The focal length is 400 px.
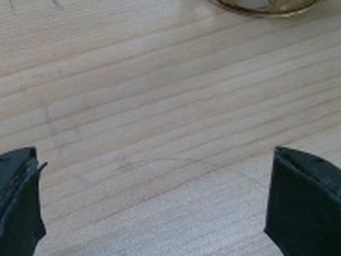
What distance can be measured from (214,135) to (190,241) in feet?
0.146

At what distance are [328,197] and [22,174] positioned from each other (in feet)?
0.205

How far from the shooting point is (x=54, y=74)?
16.7 cm

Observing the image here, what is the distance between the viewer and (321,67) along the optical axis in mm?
185

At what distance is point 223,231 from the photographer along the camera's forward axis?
0.134m

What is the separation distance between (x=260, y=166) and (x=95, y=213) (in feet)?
0.205

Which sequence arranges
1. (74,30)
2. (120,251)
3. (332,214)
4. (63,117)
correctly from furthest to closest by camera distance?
(74,30)
(63,117)
(120,251)
(332,214)

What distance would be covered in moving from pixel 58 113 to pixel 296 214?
0.099m

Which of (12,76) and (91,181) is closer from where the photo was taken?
(91,181)

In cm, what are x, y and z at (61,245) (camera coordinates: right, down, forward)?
(-3.5, 3.8, 12.4)

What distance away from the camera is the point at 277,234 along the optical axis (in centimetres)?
10.1

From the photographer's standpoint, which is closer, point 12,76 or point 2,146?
point 2,146

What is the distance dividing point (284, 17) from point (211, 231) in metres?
0.117

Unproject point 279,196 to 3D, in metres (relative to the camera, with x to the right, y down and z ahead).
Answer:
(0.026, 0.017, 0.100)

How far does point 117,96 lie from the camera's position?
0.537ft

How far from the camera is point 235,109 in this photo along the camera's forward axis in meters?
0.166

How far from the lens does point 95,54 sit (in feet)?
0.579

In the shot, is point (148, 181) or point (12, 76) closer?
point (148, 181)

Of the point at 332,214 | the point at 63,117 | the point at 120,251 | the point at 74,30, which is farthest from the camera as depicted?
the point at 74,30

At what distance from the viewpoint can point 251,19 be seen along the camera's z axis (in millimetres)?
199

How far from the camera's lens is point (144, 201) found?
0.137 metres

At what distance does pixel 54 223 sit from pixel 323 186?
84mm

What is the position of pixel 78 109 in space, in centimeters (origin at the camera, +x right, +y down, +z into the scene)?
(-3.7, -0.7, 15.8)
